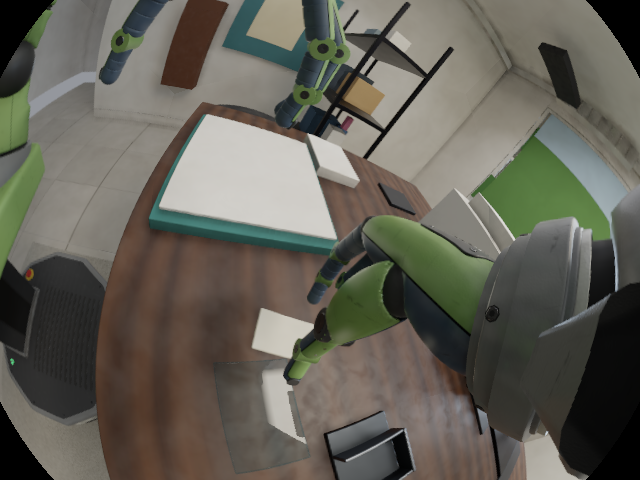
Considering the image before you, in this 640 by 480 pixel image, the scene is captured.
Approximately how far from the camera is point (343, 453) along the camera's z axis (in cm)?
14.7

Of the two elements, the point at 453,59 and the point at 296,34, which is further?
the point at 453,59

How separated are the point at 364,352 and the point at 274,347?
0.13m

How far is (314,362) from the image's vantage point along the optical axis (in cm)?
13.8

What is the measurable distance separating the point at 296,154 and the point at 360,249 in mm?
371

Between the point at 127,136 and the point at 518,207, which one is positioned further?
the point at 518,207

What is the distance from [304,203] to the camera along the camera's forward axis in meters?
0.35

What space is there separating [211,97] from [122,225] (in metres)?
1.33

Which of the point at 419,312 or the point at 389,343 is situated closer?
the point at 419,312

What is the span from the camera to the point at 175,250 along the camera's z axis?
0.22 m

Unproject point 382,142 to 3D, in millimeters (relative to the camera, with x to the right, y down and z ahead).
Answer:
(716, -1117, 2233)

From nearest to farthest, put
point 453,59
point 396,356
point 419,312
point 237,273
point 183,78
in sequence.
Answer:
1. point 419,312
2. point 237,273
3. point 396,356
4. point 183,78
5. point 453,59

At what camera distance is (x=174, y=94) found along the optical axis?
1294 millimetres

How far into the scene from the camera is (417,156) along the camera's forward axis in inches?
97.27

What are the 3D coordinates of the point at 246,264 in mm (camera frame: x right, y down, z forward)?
(-93, 31, 261)

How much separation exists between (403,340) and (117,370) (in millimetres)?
384

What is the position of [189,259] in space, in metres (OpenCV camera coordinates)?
(-0.154, 0.023, 0.222)

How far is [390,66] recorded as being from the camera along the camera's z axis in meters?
1.50

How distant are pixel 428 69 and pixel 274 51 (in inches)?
59.60

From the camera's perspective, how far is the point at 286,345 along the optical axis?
217 mm

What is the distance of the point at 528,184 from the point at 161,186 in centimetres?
261.9

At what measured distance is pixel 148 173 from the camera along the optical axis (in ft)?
3.66

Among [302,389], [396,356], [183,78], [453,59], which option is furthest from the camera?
[453,59]
